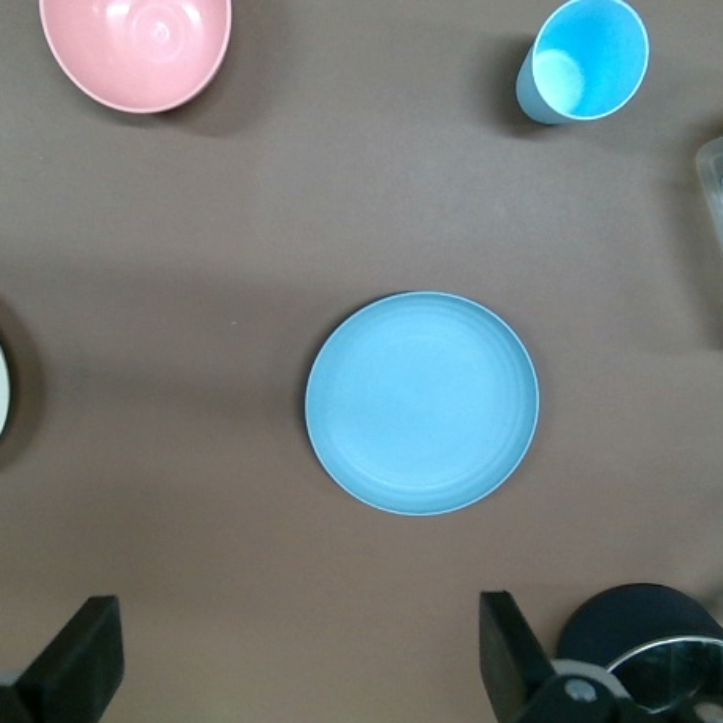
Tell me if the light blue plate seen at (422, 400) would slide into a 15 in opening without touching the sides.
yes

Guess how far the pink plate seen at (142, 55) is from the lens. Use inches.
18.7 in

